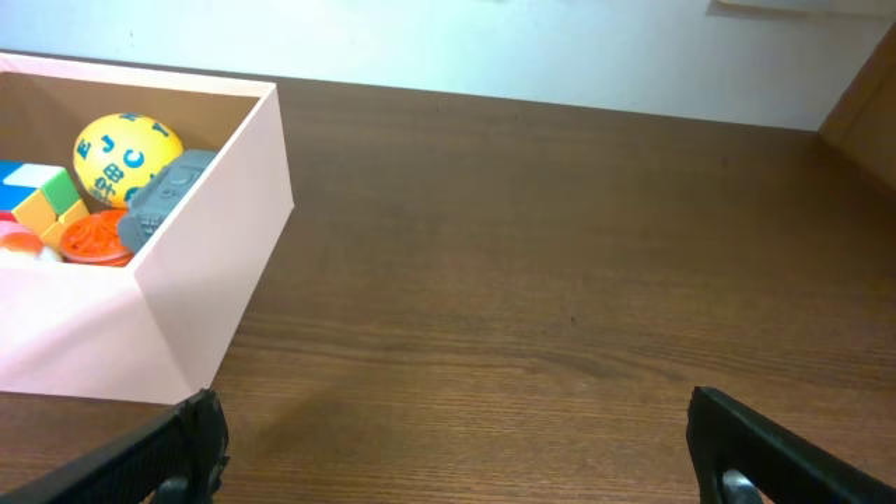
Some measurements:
Q: I want to know the distance between the gripper fingertips and the orange disc at 91,245.
A: 11.5 inches
B: 5.5 inches
A: A: 11.5 inches
Q: State the lateral offset of the colourful puzzle cube at 42,203 with respect to the gripper tips.
A: right: 10.0 inches
B: left: 10.0 inches
A: B: left: 10.0 inches
Q: The colourful puzzle cube at 42,203: how far in front of the fingers, along the direction the hand points?
A: 7.8 inches
B: 16.3 inches
C: 34.3 inches
A: A: 7.8 inches
